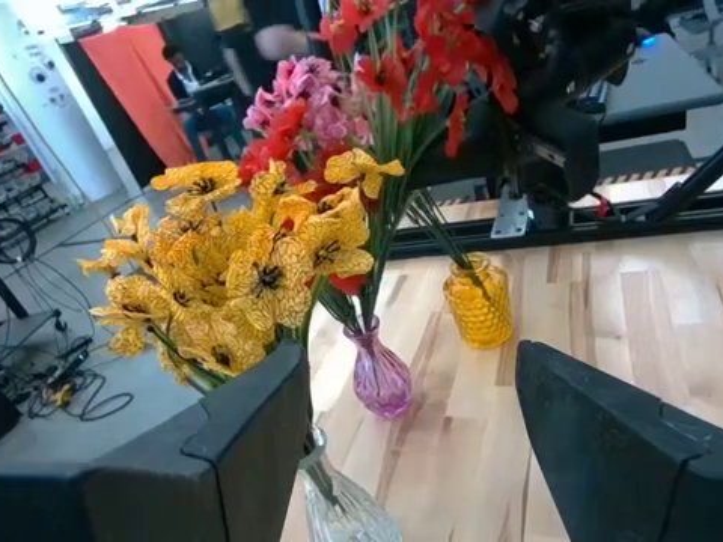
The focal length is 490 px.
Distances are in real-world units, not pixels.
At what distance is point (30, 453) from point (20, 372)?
0.861m

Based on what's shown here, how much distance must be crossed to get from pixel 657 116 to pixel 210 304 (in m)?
0.971

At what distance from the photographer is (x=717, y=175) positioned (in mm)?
577

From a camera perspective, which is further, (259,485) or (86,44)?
(86,44)

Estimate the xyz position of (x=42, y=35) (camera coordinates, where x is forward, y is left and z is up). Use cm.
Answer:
(496.2, 322.1, 238.4)

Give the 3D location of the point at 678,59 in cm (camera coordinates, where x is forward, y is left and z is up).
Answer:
(106.5, -70.5, 47.1)

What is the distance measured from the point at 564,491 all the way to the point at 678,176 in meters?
0.791

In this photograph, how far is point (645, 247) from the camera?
0.622 meters

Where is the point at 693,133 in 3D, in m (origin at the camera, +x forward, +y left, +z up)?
(0.881, -0.612, 0.254)

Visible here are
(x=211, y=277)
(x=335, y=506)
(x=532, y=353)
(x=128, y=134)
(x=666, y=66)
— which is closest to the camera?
(x=532, y=353)

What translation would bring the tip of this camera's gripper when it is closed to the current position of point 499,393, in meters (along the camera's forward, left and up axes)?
(0.385, -0.129, -0.105)

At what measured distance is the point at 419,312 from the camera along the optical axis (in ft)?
2.152

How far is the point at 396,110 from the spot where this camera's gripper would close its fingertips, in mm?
222

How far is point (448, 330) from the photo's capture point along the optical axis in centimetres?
60.6

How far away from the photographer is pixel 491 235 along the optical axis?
2.388 feet

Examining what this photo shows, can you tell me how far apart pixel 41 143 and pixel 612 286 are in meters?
6.071

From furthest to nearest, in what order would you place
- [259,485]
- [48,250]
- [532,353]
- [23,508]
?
[48,250]
[532,353]
[259,485]
[23,508]

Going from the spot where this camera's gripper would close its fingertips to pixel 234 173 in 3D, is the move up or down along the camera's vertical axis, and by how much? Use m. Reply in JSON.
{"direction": "up", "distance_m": 0.059}

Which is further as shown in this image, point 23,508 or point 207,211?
point 207,211

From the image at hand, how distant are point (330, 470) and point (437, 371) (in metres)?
0.235

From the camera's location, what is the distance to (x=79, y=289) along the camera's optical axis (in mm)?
3505

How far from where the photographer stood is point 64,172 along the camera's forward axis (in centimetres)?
534.1

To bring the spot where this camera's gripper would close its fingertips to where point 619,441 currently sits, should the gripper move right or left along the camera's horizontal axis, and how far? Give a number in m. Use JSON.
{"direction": "right", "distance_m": 0.025}

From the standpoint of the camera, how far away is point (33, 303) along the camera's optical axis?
344.2 cm

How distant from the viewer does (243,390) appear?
0.080 metres

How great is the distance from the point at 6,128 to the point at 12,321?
292.9 cm

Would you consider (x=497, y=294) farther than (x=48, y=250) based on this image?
No
